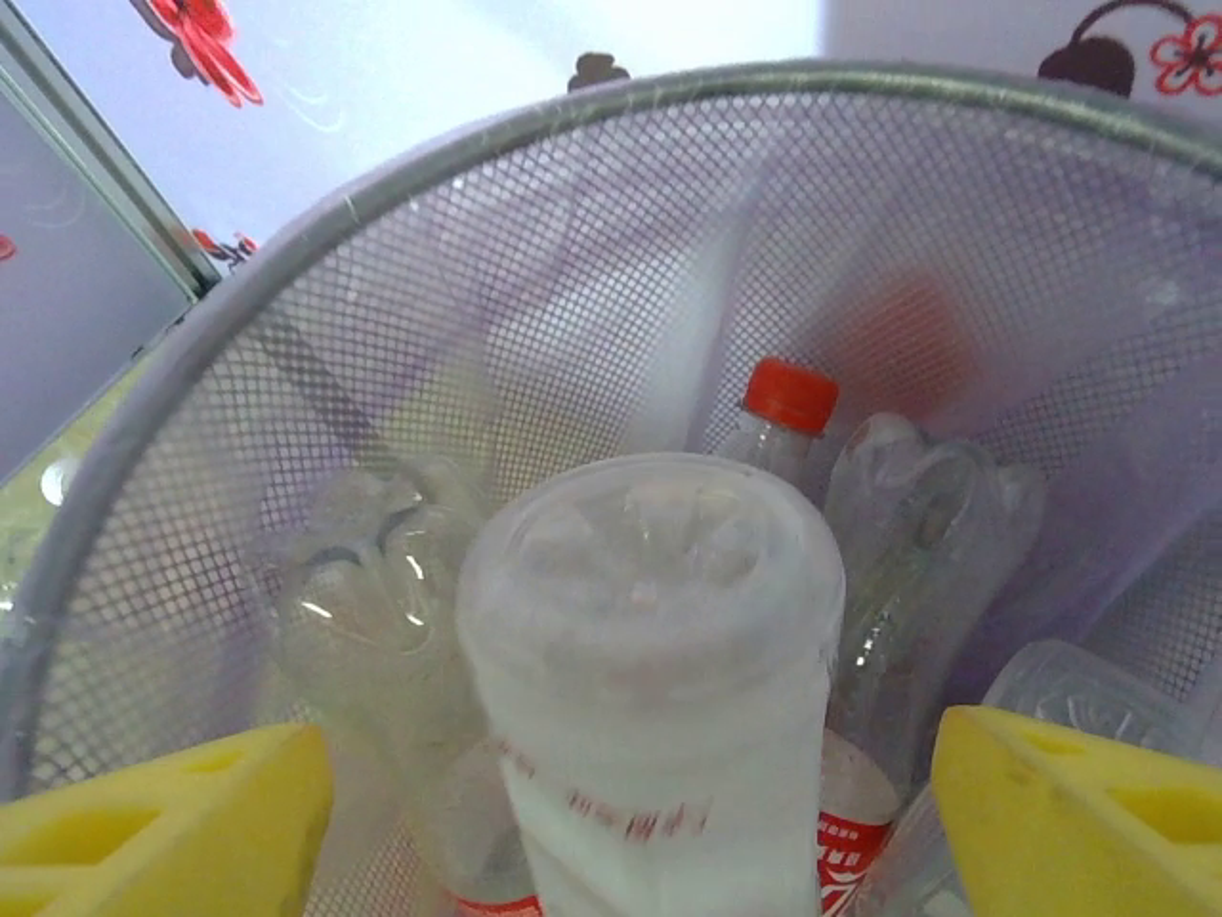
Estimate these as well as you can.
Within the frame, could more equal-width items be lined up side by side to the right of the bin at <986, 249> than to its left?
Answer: No.
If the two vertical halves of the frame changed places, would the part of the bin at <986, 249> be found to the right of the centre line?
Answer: No.
